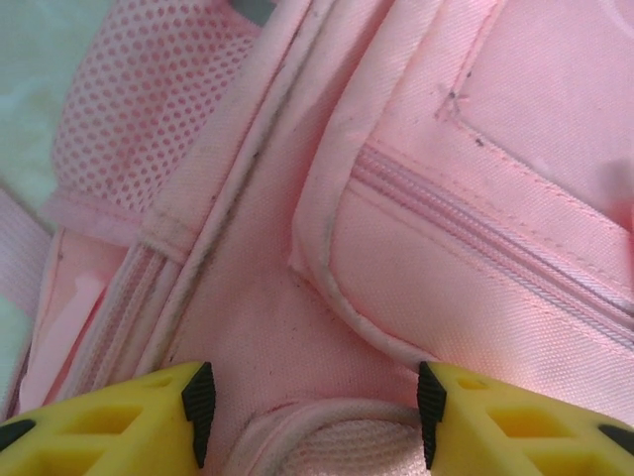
Operator: Guess how far the backpack seen at (466, 268) is from the lens. In cm, please.
Robot: 9.8 cm
Operator: Is pixel (370, 33) in excess of 20 cm from the lens? (Y/N)
Robot: N
Operator: In three-dimensional space, how far apart are pixel (269, 87) and the backpack seen at (466, 268), in cm?
Robot: 6.5 cm
Operator: Identify whichever of pixel (297, 432) and pixel (563, 81) lies farther from the camera.
Robot: pixel (563, 81)
Operator: Find the real distance, not the image one, between pixel (528, 228) and pixel (297, 432). In cm, please.
Robot: 7.7 cm
Operator: How far is it from pixel (563, 81) over to pixel (370, 33), in cm?
Robot: 6.0 cm
Operator: What's the spatial distance between pixel (451, 434) and pixel (530, 342), in cm?
Robot: 4.2 cm
